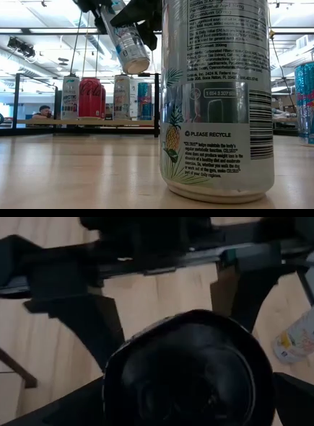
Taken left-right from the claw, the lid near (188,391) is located 0.8 cm to the left.
